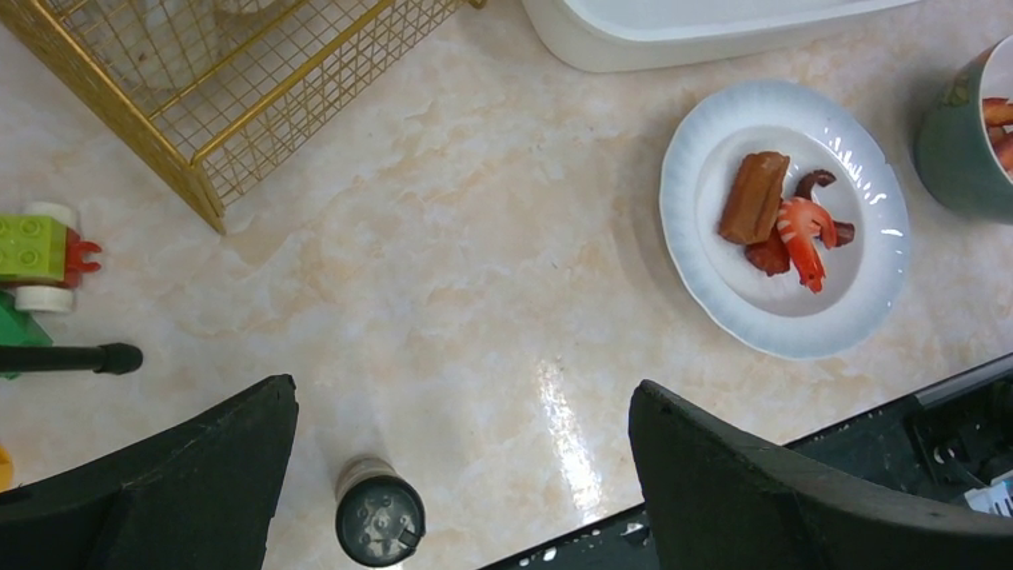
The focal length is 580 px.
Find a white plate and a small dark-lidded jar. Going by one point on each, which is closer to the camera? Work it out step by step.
White plate: pixel (697, 146), depth ≈ 41.0 cm
Small dark-lidded jar: pixel (379, 514), depth ≈ 26.3 cm
Depths: 26.3 < 41.0
Answer: small dark-lidded jar
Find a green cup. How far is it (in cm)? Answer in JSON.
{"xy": [962, 134], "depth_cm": 43.9}
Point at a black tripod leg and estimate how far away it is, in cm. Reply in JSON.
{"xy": [15, 358], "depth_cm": 26.2}
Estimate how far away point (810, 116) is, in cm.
43.5
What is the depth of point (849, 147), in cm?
44.0
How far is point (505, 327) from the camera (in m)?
0.399
